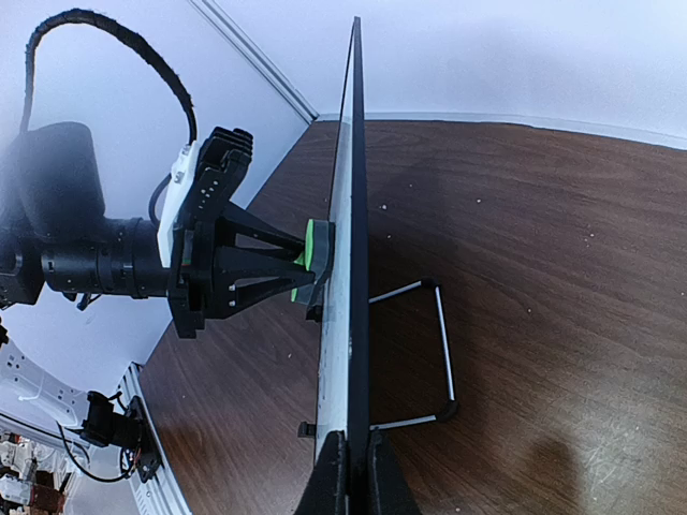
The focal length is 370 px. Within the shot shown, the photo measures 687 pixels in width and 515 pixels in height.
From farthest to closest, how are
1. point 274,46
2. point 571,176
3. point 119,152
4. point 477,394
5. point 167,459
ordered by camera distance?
point 274,46 > point 119,152 > point 167,459 > point 571,176 > point 477,394

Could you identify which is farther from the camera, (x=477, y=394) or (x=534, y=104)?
(x=534, y=104)

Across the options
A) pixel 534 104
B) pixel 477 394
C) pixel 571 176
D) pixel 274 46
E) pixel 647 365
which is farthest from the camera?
pixel 274 46

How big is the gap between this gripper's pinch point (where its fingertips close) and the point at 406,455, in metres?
0.260

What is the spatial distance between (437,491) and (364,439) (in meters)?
0.261

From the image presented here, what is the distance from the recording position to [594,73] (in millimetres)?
311

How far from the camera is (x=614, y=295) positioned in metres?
0.269

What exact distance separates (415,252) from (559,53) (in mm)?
300

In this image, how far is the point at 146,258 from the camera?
0.222 metres

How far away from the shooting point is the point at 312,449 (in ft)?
1.203

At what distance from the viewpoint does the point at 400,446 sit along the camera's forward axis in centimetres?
31.6

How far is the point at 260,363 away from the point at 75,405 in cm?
33.6

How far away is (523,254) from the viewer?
34.9 cm

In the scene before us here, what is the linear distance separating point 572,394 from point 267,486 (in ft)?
1.138

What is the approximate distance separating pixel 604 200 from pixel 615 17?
0.194 m

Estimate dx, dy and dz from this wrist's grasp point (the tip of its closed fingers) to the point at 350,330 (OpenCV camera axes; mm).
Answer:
(-1, -33, 13)

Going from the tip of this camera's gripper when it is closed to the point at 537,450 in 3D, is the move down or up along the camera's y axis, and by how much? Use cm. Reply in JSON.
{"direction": "down", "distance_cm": 10.7}

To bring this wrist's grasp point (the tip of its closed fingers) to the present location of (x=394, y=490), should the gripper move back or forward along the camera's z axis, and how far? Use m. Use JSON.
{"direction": "back", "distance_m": 0.029}

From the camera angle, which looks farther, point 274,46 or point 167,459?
point 274,46

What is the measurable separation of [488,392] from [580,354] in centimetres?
9.0

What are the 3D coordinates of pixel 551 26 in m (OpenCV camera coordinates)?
(0.221, -0.250, 0.299)

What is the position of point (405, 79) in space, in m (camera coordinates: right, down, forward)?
(0.092, -0.286, 0.542)

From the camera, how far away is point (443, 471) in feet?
0.918

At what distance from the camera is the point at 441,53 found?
0.442 m

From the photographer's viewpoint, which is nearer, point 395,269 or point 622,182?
point 622,182

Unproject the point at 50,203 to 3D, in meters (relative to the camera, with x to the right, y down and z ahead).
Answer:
(-0.177, -0.031, 0.165)

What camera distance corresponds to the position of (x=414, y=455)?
30.3 centimetres
